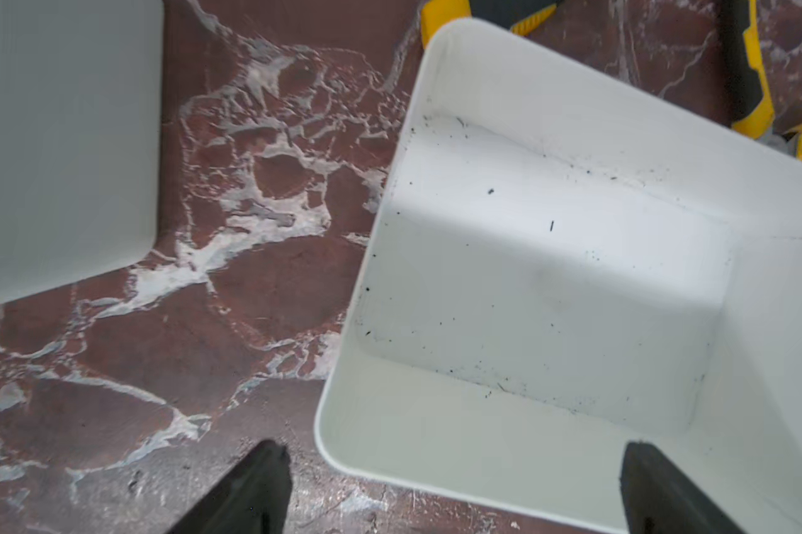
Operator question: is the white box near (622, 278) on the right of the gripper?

yes

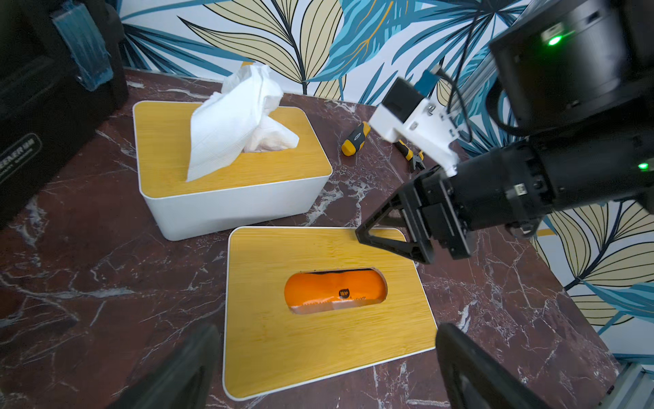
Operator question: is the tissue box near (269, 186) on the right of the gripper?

no

